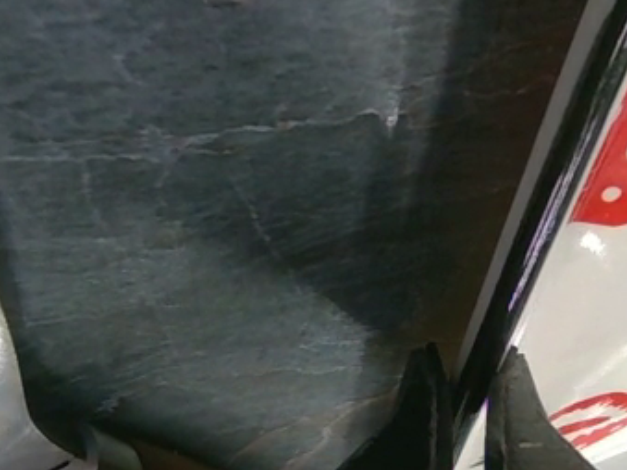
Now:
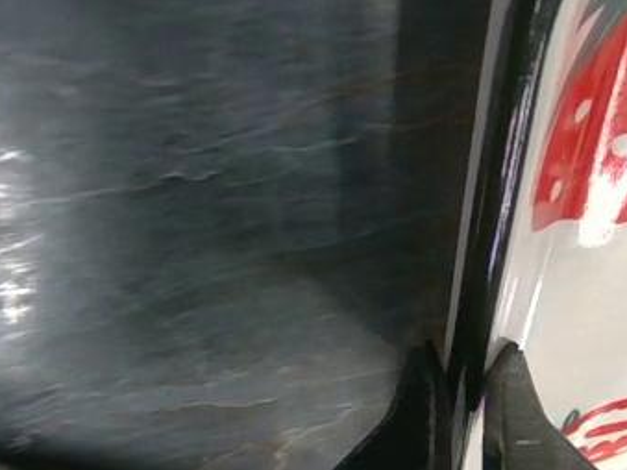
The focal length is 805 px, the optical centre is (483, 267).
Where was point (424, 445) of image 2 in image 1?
on the gripper
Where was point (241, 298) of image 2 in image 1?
[367, 252]
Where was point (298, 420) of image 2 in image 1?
[359, 391]
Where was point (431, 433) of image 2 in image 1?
on the gripper
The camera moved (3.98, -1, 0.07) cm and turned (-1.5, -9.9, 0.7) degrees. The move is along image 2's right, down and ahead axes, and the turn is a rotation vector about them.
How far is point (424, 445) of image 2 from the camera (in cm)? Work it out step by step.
Same point in image 1: it moves with the camera, so can't triangulate
Depth by eye ≈ 9.8 cm
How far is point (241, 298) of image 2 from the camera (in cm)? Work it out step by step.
Same point in image 1: (367, 252)
Lens distortion: small
Corrected for the turn = (367, 252) rotated by (1.5, 9.9, -0.7) degrees = (507, 232)
Parallax in x = 507 − 241 = 266 px
Pixels from centre = 507 − 483 = 24 px
Depth = (focal length × move right − pixels from centre × move ahead) / parallax = (805 × 3.98 − 24 × 0.07) / 266 = (3203.9 − 1.68) / 266 = 3202.22 / 266 = 12.0 cm
